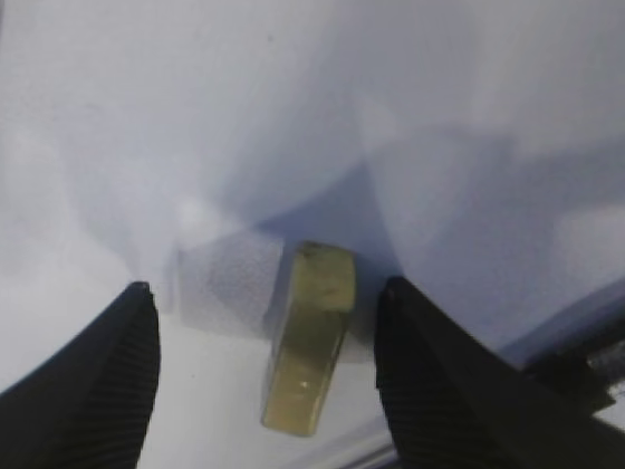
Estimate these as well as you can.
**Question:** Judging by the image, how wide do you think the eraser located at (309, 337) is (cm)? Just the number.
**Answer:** 1.3

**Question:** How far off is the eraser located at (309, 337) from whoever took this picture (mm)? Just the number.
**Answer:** 102

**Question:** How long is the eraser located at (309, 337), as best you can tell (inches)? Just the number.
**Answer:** 1.5

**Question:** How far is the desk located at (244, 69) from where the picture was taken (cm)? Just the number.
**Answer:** 10.6

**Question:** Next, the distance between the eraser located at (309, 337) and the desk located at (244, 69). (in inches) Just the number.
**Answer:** 2.1

